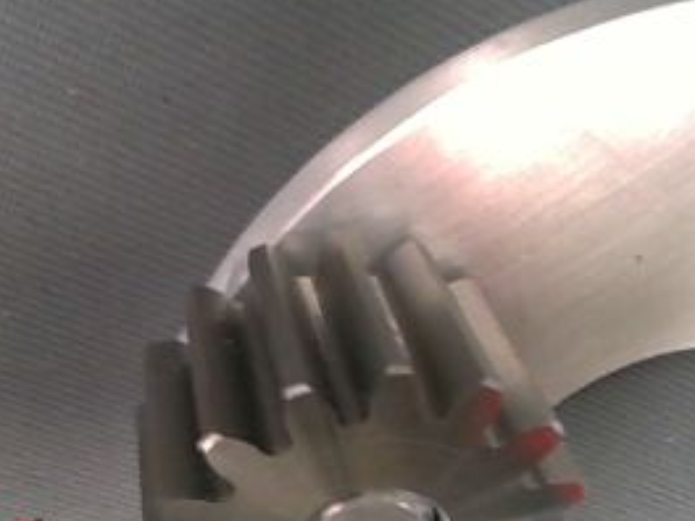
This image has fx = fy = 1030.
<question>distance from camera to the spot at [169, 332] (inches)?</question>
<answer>It's about 5 in away.</answer>
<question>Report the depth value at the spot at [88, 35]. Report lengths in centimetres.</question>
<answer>It's roughly 10 cm from the lens.</answer>
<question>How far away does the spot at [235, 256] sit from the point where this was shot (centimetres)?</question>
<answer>The spot at [235, 256] sits about 11 cm away.</answer>
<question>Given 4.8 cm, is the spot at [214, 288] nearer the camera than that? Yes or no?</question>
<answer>No</answer>
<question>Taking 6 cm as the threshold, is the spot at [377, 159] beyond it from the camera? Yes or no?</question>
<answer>Yes</answer>
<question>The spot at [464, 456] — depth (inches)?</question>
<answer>It's roughly 4 in from the lens.</answer>
